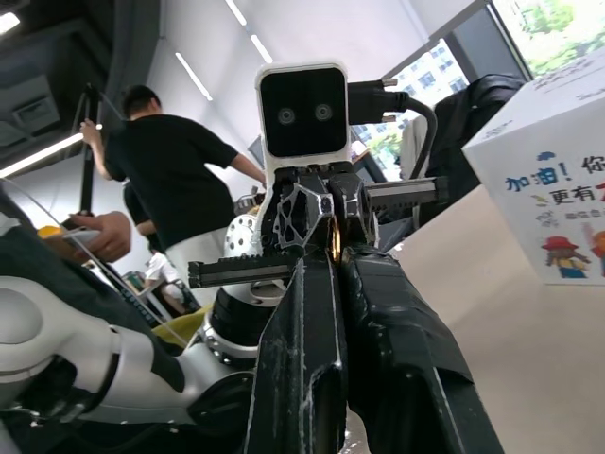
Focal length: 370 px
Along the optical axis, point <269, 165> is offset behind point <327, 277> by 11 centimeters.
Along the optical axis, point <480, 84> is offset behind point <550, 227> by 70 centimeters.
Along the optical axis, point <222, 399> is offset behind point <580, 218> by 5 centimeters.
